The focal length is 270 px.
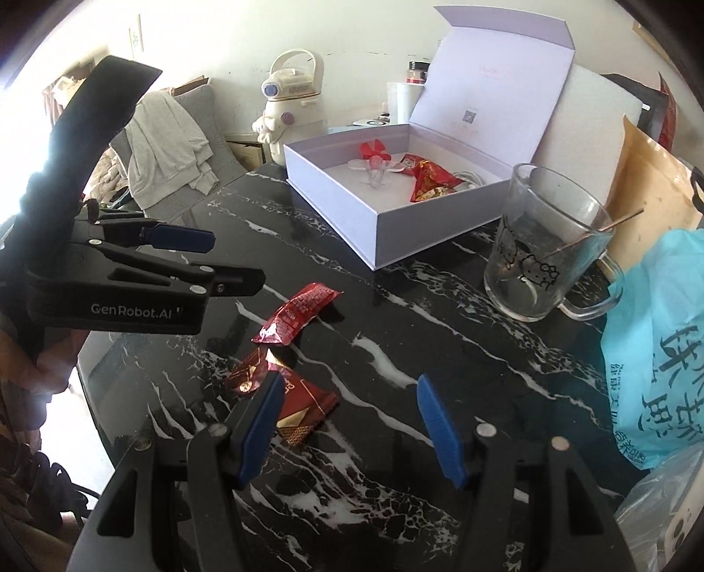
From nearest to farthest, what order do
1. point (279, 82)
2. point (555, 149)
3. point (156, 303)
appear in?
point (156, 303) < point (555, 149) < point (279, 82)

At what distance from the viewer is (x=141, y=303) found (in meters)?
0.08

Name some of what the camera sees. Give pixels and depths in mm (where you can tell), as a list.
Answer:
- blue plastic bag (659,352)
- glass mug (545,247)
- black marble table (439,352): 188 mm
- bright red candy packet (299,315): 202 mm

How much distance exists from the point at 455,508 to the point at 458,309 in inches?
5.96

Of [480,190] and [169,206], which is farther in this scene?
[169,206]

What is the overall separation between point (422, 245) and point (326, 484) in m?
0.21

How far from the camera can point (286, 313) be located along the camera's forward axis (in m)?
0.20

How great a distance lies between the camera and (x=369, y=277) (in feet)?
0.77

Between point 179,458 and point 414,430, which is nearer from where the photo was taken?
point 179,458

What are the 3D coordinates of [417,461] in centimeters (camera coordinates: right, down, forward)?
(4.1, 9.5, 14.2)

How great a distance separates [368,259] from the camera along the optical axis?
24.3cm

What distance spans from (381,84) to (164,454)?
29.62 inches

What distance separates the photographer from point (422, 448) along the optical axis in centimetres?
14.7

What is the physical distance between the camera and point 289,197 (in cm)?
32.8

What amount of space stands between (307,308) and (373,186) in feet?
0.67

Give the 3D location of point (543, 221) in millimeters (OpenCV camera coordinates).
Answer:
(117, -51, 129)

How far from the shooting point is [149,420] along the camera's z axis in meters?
0.15

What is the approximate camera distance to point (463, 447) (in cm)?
6.9
